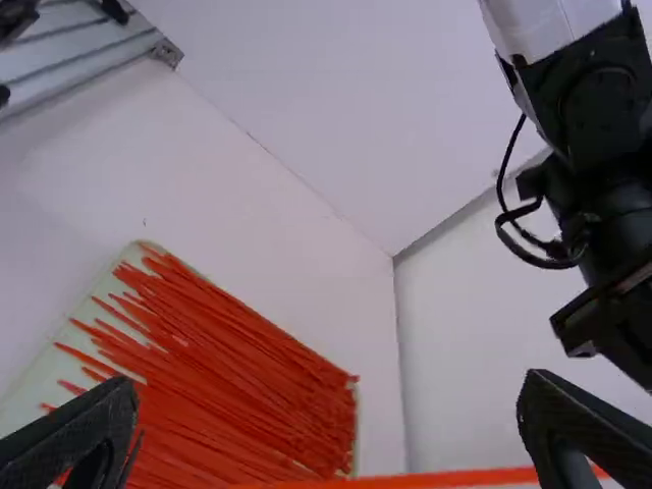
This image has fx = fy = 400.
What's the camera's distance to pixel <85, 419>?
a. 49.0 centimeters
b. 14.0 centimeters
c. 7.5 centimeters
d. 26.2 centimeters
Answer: c.
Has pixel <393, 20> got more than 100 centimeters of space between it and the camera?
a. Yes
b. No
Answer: b.
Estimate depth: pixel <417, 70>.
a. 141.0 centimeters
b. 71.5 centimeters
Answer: b.
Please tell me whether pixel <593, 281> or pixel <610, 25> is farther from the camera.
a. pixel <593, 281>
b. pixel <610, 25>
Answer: a.
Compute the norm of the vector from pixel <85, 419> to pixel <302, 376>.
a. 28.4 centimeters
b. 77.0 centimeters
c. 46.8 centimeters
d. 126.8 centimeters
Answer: c.
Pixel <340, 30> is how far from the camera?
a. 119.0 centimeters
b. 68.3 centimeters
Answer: b.
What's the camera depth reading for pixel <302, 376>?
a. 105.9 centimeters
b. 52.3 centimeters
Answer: b.
